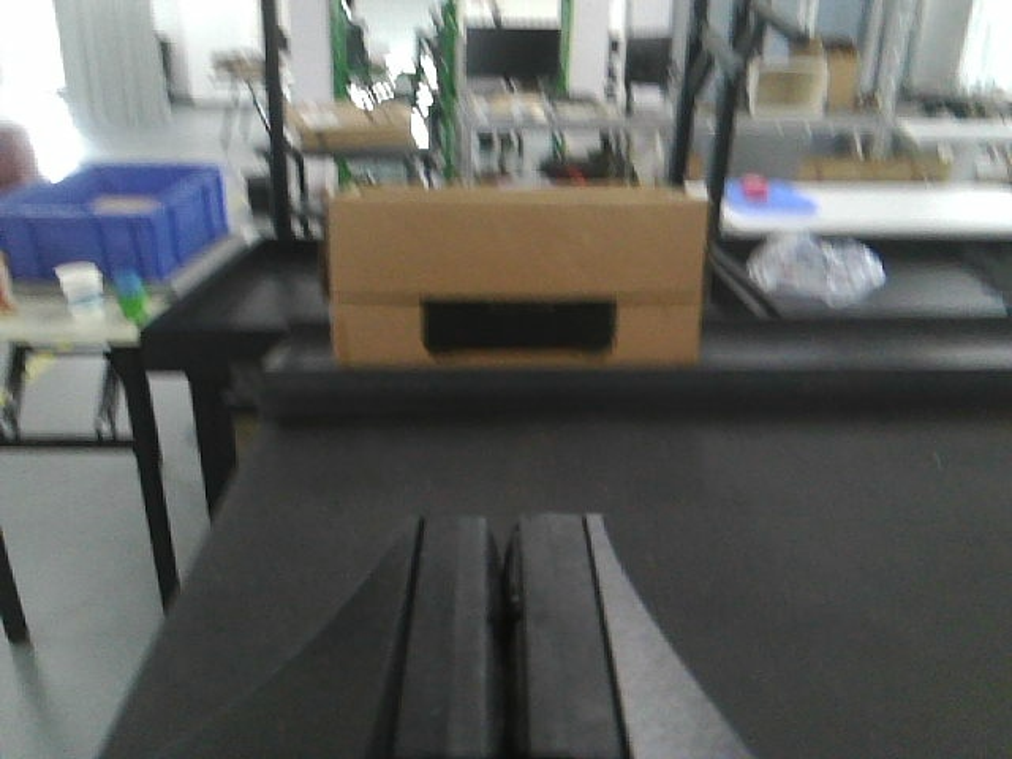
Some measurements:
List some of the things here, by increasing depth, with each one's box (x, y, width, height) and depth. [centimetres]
- brown cardboard box: [329, 188, 379, 179]; 92.5 cm
- green bottle: [114, 269, 35, 57]; 134.7 cm
- white paper cup: [54, 262, 50, 59]; 136.0 cm
- blue plastic crate: [0, 164, 228, 117]; 141.8 cm
- brown cardboard box: [90, 194, 71, 21]; 166.6 cm
- clear plastic bag: [748, 234, 138, 74]; 168.4 cm

